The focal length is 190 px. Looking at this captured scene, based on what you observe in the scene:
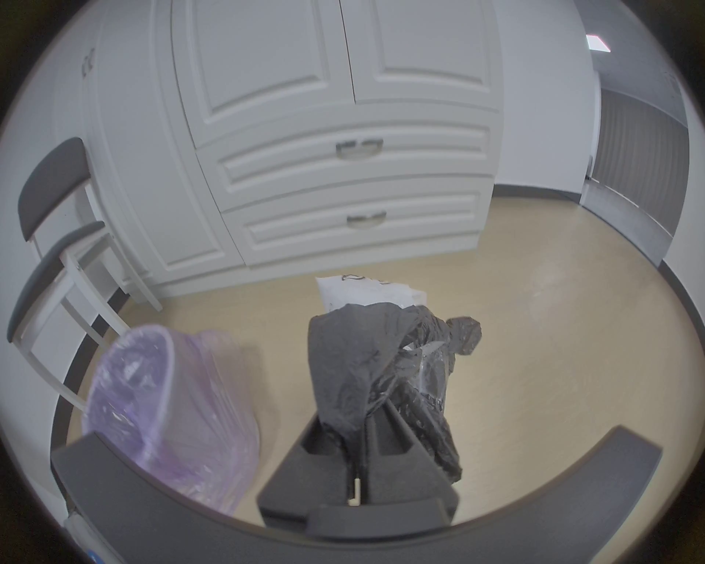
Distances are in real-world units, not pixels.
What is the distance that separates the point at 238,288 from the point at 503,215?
129.7cm

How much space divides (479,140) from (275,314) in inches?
28.67

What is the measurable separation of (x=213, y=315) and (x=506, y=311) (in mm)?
867

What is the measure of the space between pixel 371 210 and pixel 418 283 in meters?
0.24

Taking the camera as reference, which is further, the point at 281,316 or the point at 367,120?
the point at 281,316

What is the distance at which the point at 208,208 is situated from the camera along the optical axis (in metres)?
0.43

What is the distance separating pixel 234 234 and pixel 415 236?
0.54 m

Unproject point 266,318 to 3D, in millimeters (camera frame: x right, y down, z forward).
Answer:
(-242, 100, 502)

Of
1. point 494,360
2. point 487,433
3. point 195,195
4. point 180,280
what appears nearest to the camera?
point 487,433

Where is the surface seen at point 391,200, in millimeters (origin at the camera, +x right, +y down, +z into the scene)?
(104, -219, 478)

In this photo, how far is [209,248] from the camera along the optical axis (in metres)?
0.51

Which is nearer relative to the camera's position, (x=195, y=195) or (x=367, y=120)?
(x=367, y=120)

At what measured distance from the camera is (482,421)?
0.818ft

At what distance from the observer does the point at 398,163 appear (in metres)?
0.41

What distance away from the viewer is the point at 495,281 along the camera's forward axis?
0.49 metres

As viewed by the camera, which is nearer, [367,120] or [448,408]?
[448,408]

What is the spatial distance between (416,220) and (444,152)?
0.20 metres

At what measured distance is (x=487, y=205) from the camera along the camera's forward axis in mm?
491

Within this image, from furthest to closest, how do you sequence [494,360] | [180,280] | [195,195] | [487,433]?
[180,280] → [195,195] → [494,360] → [487,433]

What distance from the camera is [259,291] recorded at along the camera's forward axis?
59.6cm

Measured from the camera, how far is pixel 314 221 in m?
0.50

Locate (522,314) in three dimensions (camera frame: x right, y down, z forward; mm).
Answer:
(446, 82, 392)

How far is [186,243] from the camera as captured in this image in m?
0.49
